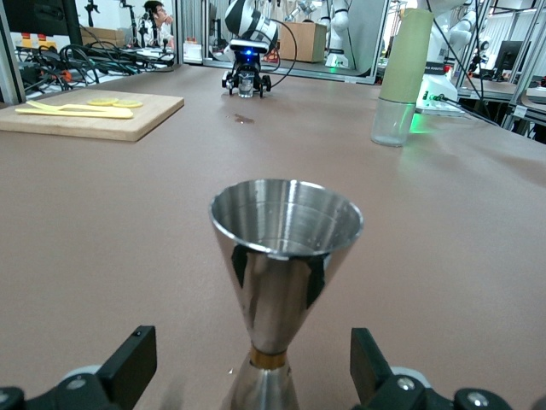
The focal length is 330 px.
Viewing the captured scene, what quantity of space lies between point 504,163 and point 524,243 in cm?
33.7

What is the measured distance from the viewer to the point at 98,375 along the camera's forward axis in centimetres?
11.3

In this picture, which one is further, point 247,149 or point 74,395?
point 247,149

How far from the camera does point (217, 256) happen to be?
270mm

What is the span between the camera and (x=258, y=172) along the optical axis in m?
0.449

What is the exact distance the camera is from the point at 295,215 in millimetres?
120

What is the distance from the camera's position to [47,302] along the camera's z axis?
0.685ft

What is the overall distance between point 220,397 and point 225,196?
4.46 inches

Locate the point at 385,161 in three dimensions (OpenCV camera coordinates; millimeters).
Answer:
(182, -78, 550)

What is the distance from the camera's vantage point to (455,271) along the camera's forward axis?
28.4cm

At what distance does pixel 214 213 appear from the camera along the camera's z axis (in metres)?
0.102

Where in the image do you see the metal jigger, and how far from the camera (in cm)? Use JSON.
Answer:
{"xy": [285, 273], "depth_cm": 8.9}

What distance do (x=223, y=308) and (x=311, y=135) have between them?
0.498 meters

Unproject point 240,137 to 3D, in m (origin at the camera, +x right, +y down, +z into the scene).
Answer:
(-0.064, -0.128, 0.593)

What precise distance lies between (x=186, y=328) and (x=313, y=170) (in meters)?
0.324

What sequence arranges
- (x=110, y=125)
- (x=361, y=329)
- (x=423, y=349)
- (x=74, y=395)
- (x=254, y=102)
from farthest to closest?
1. (x=254, y=102)
2. (x=110, y=125)
3. (x=423, y=349)
4. (x=361, y=329)
5. (x=74, y=395)

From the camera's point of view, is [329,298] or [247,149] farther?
[247,149]

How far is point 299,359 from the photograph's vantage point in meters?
0.190
